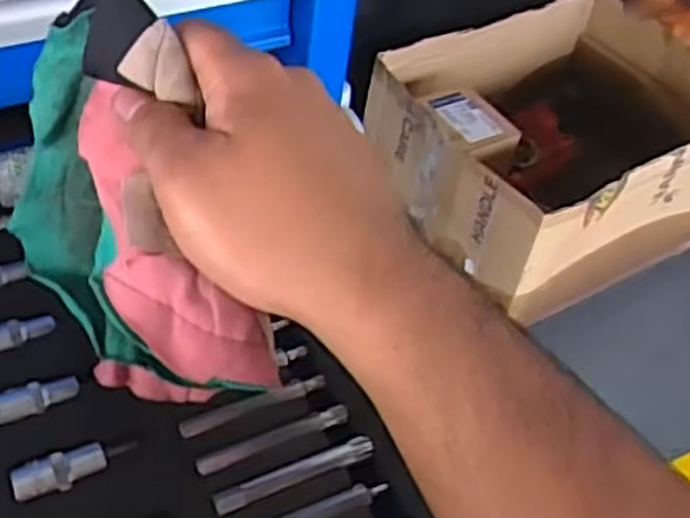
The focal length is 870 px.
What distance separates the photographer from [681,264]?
1.352 m

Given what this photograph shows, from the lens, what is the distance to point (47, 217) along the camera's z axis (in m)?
0.360

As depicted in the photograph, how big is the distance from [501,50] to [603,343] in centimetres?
50.0

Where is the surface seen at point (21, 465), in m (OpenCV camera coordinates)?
(-0.134, 0.085, 0.358)

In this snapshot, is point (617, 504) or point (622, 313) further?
point (622, 313)

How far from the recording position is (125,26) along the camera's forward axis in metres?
0.299

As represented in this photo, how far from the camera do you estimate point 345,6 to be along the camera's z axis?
504mm

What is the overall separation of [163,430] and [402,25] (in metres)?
0.898

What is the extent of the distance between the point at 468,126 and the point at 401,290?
91.9 cm

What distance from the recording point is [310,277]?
27.4 centimetres

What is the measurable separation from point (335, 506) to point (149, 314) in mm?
120

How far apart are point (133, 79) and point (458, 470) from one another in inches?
6.78

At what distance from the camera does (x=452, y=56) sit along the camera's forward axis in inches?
48.61

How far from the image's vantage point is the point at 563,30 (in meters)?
1.381

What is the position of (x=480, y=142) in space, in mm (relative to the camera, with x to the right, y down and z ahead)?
(175, -152, 1136)

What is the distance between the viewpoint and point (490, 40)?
128.1 centimetres

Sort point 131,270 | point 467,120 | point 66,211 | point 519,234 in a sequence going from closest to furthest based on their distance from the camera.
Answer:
point 131,270, point 66,211, point 519,234, point 467,120

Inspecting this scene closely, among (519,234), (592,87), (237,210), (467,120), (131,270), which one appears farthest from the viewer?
(592,87)

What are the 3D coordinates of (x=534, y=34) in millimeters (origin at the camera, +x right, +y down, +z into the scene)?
(291, -344, 1343)

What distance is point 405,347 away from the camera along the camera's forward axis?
26.3 centimetres

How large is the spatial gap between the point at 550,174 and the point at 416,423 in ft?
3.988

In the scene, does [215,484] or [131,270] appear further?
[215,484]

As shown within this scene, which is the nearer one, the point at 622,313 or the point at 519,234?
the point at 519,234
